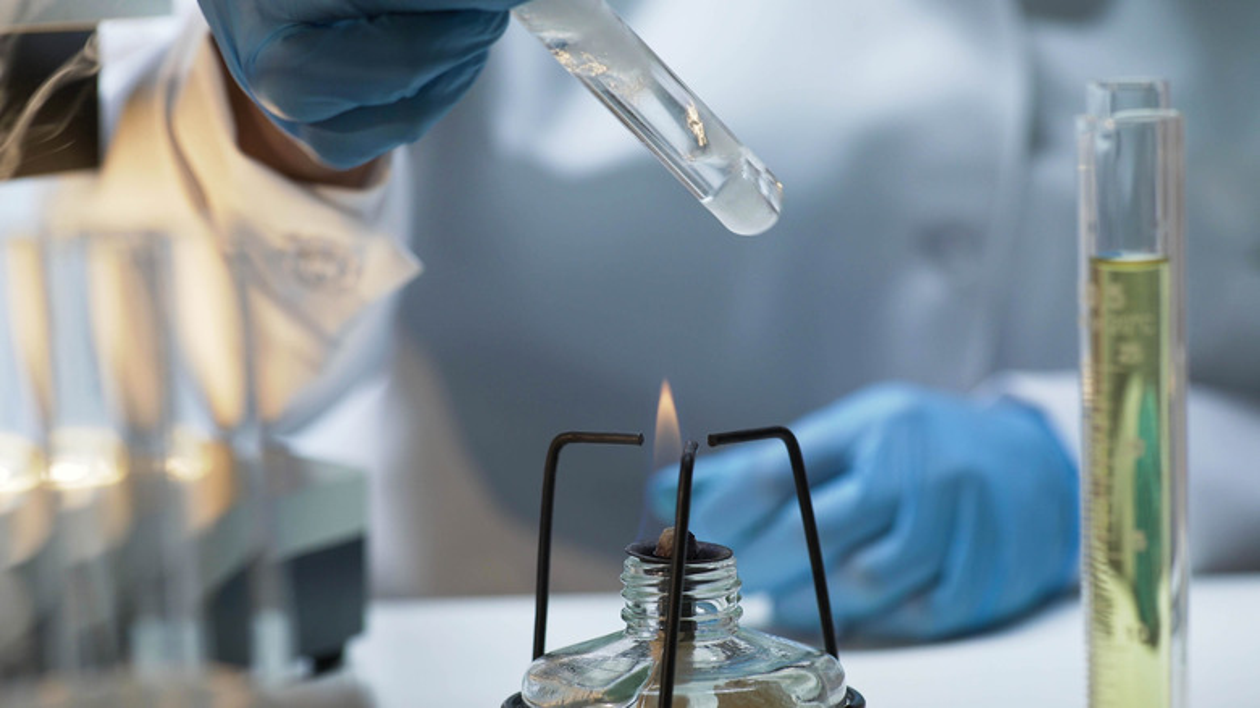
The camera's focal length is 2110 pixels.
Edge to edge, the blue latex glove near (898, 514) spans 95 mm.
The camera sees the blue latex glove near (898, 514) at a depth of 780 mm.
